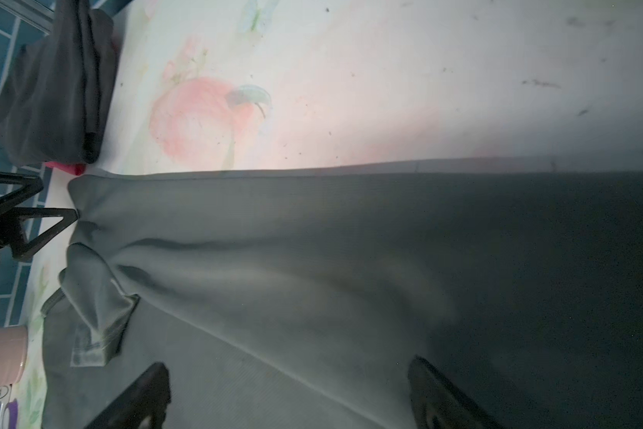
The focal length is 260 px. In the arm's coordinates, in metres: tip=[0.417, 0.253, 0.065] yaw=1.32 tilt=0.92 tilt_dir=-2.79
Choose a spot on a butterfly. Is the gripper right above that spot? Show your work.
Butterfly: at (256, 17)
Where the gripper would land: (335, 350)
Offset right in the picture ≈ -0.052 m
Offset up in the picture ≈ 0.225 m
Picture right, in the arm's axes = (cos(yaw), sin(yaw)) = (cos(1.32), sin(1.32)) = (0.248, 0.969)
Picture up, in the arm's axes = (-sin(yaw), cos(yaw)) = (-0.969, 0.248)
Move = offset right × picture right + offset up × picture up = -0.052 × (0.248, 0.969) + 0.225 × (-0.969, 0.248) = (-0.231, 0.005) m
Target = tip + move = (0.417, 0.253) + (-0.231, 0.005) = (0.186, 0.258) m
Distance to move = √((-0.231)² + 0.005²) = 0.231 m
Lined up (within 0.02 m)? 0.231 ≥ 0.02, so no
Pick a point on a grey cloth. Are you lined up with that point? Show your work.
Grey cloth: at (297, 280)
Where the gripper would land: (335, 350)
Offset right in the picture ≈ -0.021 m
Offset up in the picture ≈ 0.032 m
Picture right, in the arm's axes = (cos(yaw), sin(yaw)) = (cos(1.32), sin(1.32)) = (0.248, 0.969)
Picture up, in the arm's axes = (-sin(yaw), cos(yaw)) = (-0.969, 0.248)
Move = offset right × picture right + offset up × picture up = -0.021 × (0.248, 0.969) + 0.032 × (-0.969, 0.248) = (-0.036, -0.012) m
Target = tip + move = (0.417, 0.253) + (-0.036, -0.012) = (0.381, 0.241) m
Distance to move = √((-0.036)² + (-0.012)²) = 0.038 m
Lined up (within 0.02 m)? 0.038 ≥ 0.02, so no
